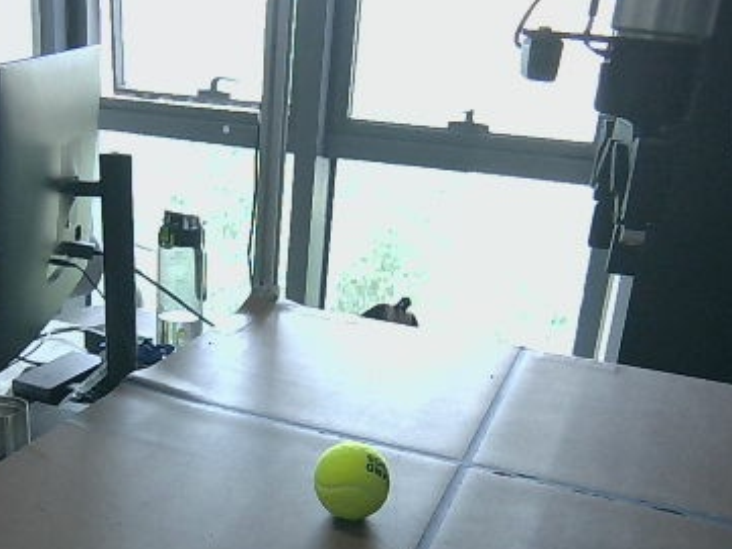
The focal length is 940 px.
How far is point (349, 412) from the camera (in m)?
1.052
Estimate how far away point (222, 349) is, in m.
1.218
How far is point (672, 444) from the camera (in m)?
1.022
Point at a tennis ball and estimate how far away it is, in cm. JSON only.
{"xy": [351, 475], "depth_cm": 80.2}
